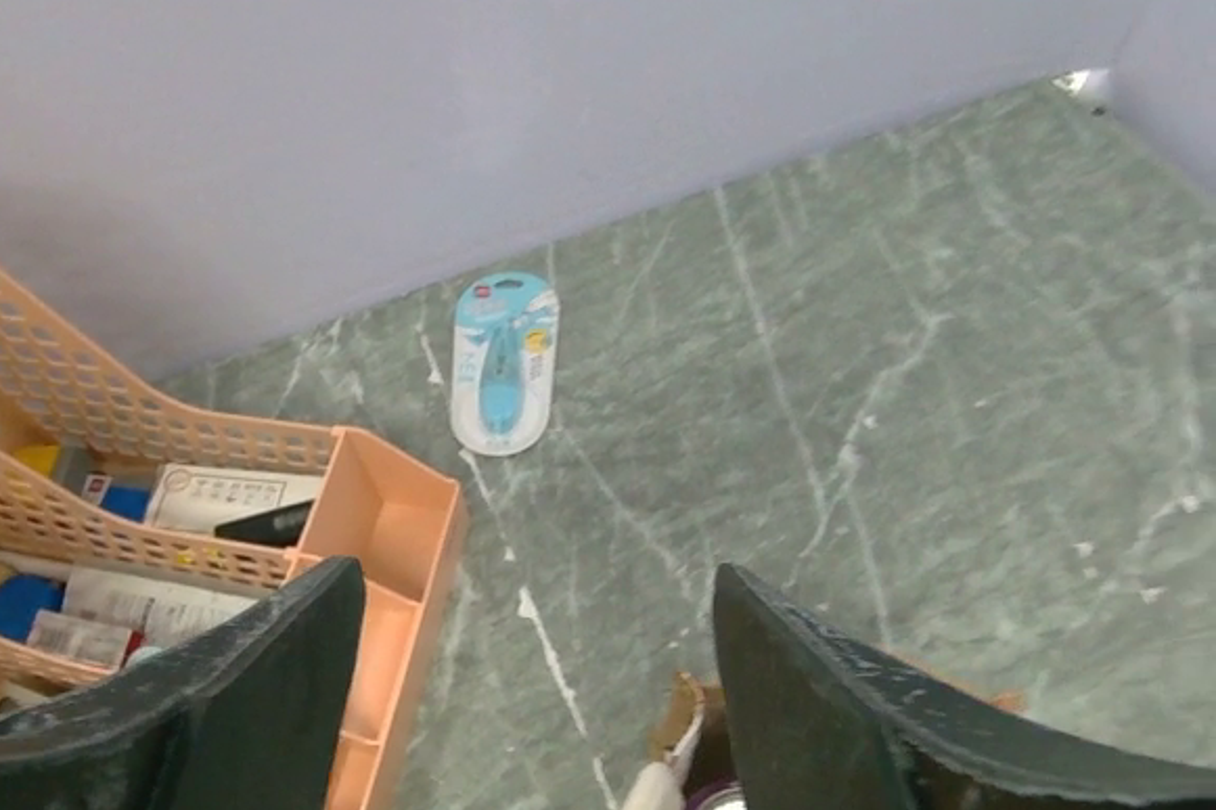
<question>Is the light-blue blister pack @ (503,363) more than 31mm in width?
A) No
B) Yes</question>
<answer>B</answer>
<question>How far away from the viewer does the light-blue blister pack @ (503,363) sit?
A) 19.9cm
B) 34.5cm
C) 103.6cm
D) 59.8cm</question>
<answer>D</answer>
